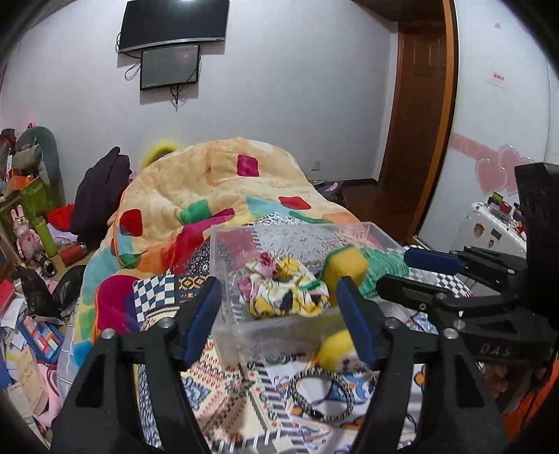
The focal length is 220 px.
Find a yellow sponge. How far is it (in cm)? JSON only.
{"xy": [346, 261], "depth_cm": 16.9}
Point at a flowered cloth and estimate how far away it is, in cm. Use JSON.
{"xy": [276, 287], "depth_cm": 17.5}
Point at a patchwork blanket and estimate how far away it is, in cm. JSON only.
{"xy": [233, 182], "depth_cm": 69.4}
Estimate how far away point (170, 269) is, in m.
0.427
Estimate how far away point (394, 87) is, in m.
1.695
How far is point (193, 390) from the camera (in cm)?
14.5
